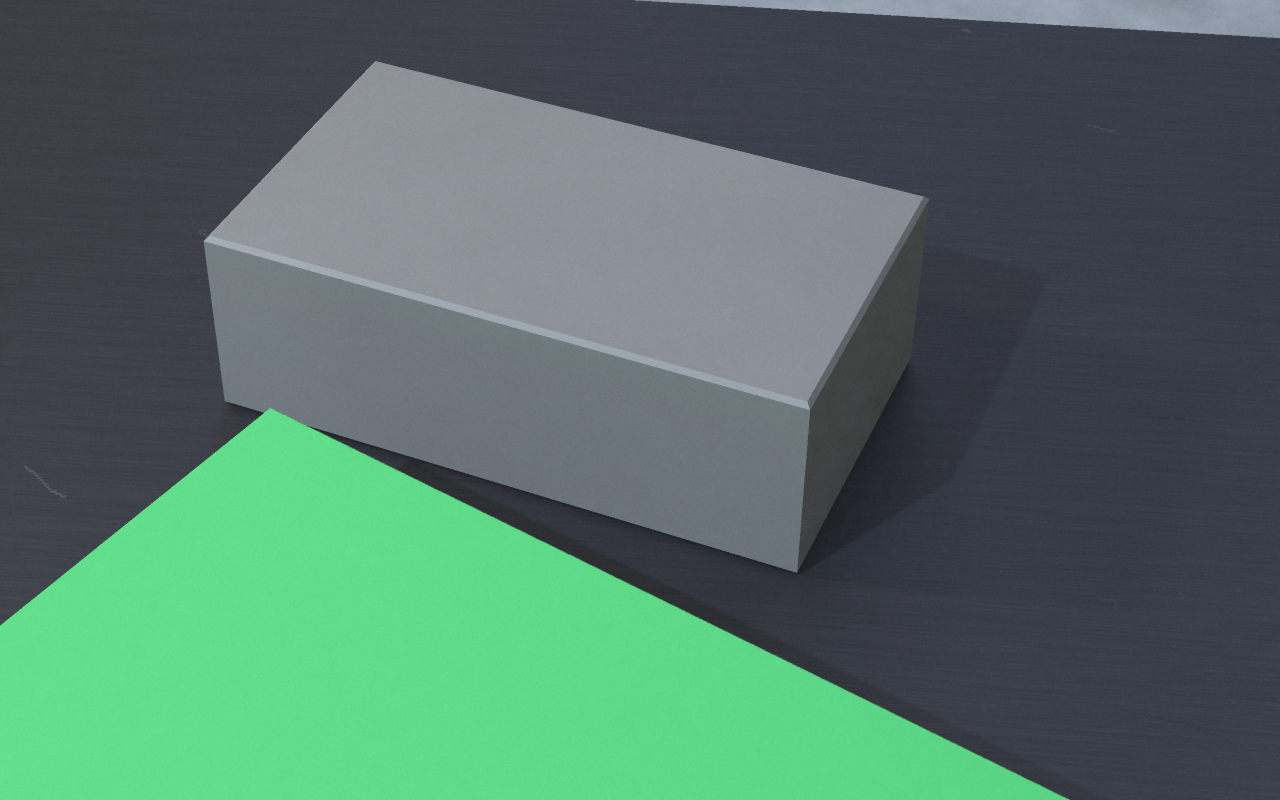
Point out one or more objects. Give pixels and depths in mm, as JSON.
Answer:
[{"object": "box", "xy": [573, 307], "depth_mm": 368}]

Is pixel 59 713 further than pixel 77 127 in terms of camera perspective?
No

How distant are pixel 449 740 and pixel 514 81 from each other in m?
0.21

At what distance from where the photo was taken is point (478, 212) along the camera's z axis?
1.270ft

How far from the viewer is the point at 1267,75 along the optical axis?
0.49m

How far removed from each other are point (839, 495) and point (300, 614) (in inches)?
4.03

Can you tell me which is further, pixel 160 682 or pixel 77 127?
pixel 77 127

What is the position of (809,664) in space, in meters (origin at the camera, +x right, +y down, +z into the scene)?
(0.026, 0.041, 0.359)

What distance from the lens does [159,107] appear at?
1.556 ft

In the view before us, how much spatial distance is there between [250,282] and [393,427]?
0.111ft

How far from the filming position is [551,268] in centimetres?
37.6

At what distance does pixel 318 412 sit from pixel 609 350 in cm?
6.2

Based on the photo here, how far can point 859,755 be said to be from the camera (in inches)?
12.17

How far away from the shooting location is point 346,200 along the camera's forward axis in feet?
1.28

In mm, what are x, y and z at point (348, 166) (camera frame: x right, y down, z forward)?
(-49, -40, 397)

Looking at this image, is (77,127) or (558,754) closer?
(558,754)

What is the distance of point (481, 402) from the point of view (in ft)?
1.24

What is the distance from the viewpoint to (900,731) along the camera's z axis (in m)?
0.31
